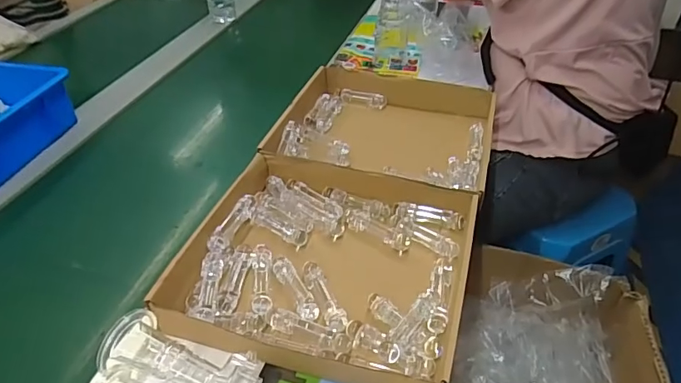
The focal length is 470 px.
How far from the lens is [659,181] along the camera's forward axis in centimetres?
153.9

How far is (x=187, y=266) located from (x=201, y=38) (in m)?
0.80

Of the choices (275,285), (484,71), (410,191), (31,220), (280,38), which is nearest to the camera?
(275,285)

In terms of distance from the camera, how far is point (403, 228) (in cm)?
60.0

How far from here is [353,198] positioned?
637mm

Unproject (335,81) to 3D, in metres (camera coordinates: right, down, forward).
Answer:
(-0.009, -0.199, 0.854)

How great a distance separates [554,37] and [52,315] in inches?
35.80

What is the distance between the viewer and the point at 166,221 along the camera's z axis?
33.02 inches

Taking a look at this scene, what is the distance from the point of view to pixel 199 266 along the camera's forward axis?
1.758ft

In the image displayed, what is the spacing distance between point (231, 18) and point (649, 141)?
3.236 ft

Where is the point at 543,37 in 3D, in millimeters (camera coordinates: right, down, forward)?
(356, -269, 813)

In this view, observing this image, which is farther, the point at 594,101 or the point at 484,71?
the point at 484,71

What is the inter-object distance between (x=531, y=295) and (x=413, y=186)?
26.5 cm

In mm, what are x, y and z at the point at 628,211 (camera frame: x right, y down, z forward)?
(634, 45, 1002)

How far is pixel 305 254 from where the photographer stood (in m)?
0.59

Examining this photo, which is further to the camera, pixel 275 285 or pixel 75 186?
pixel 75 186

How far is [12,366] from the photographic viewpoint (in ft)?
2.06

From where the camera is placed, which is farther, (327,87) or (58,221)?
(327,87)

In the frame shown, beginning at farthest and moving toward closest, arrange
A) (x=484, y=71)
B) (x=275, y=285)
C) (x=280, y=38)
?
(x=280, y=38)
(x=484, y=71)
(x=275, y=285)

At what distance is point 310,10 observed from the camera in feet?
5.46

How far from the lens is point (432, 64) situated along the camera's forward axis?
0.94m

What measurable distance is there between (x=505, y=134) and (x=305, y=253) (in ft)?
1.72

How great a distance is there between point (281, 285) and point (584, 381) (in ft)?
1.48
